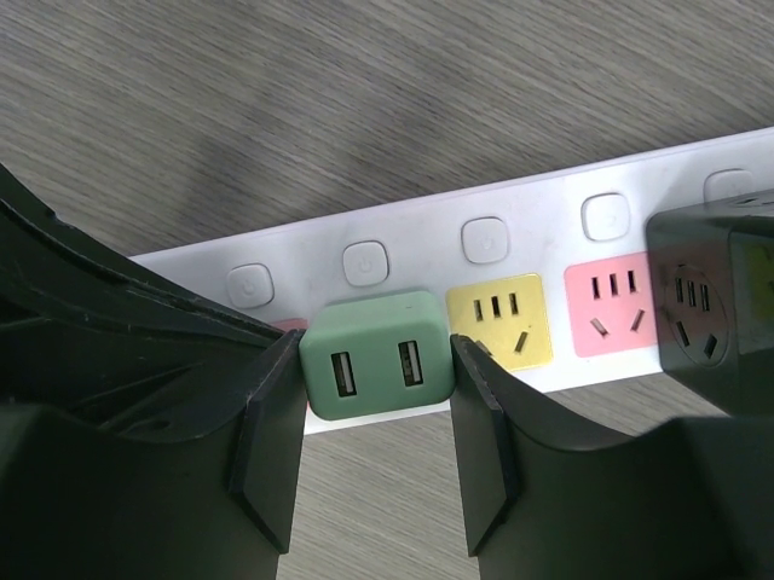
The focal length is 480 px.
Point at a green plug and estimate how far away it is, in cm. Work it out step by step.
Pixel: (375, 353)
Endpoints: (303, 367), (449, 343)
Span in the image = sqrt((449 - 303)^2 + (367 - 343)^2) = 148 px
Real span ≈ 3.9 cm
Depth = focal length * real span / span in the image = 480 * 3.9 / 148 = 12.6 cm
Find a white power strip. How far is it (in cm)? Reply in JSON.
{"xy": [310, 265], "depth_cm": 16.6}
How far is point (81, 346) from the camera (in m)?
0.108
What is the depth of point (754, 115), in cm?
18.2
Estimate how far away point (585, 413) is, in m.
0.203
